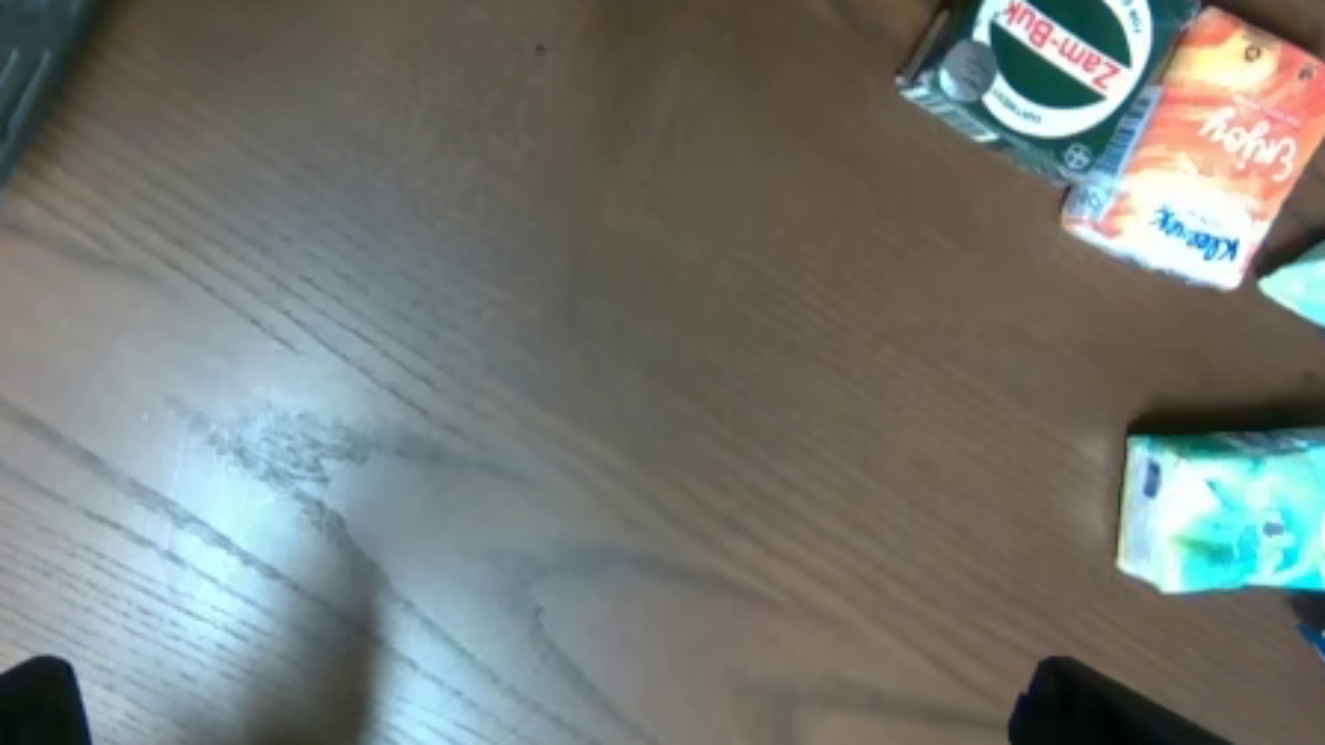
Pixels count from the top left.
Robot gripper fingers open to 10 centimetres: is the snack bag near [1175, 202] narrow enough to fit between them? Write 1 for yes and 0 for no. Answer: 1
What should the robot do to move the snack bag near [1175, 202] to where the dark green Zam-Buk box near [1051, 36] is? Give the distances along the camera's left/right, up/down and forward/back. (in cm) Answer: left 4.3 centimetres, up 4.8 centimetres and back 0.8 centimetres
